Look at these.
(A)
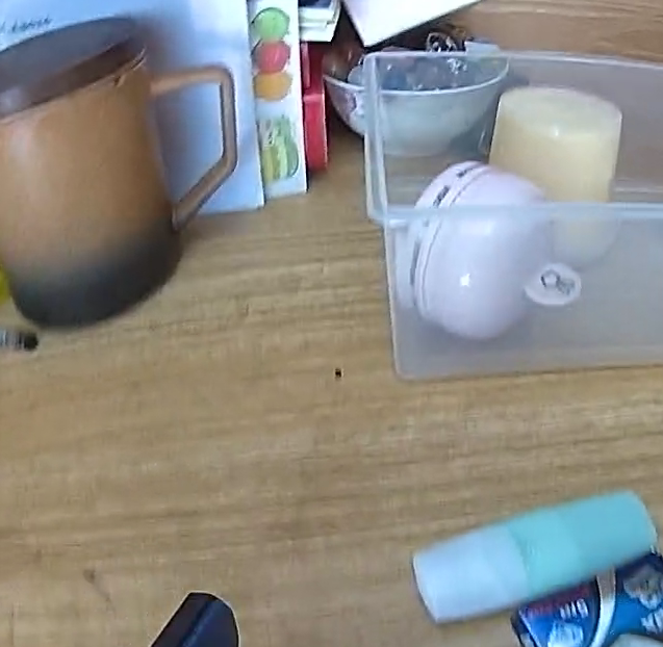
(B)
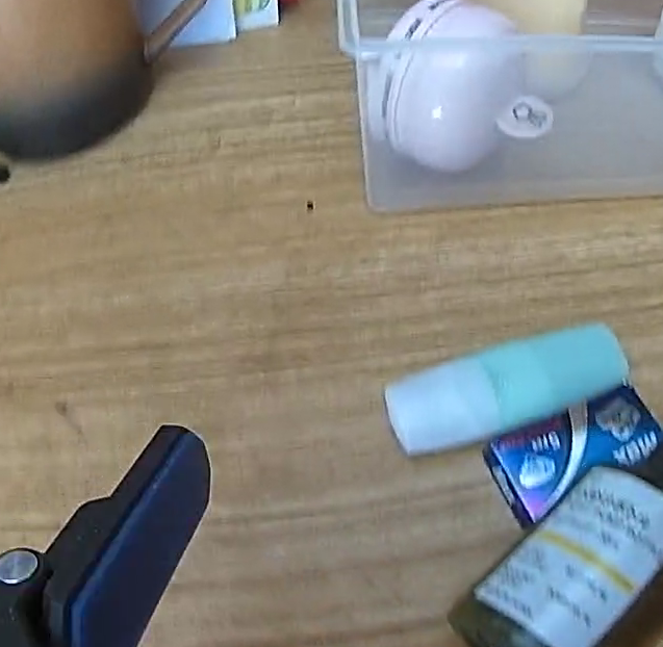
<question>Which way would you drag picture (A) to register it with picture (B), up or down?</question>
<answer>Up.</answer>
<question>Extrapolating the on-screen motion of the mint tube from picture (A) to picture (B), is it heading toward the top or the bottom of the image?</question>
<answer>The top.</answer>
